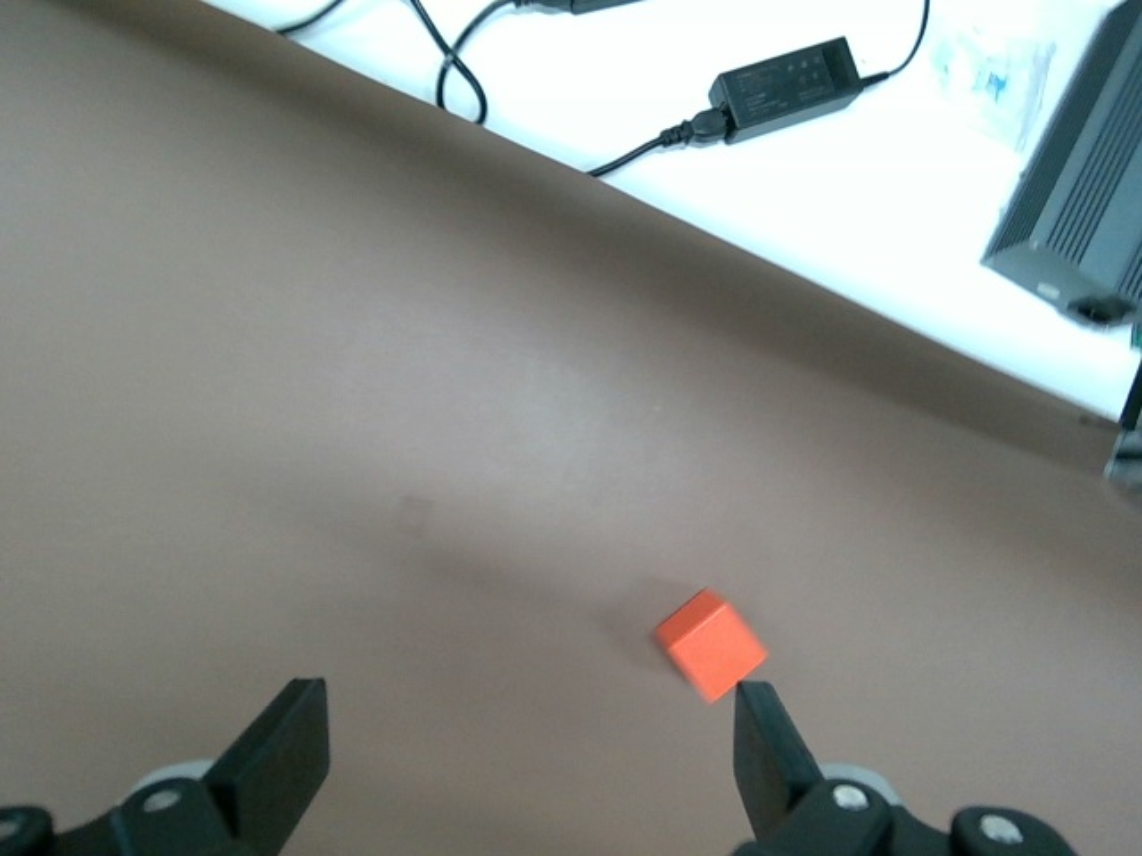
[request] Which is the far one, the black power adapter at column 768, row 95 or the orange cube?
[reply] black power adapter
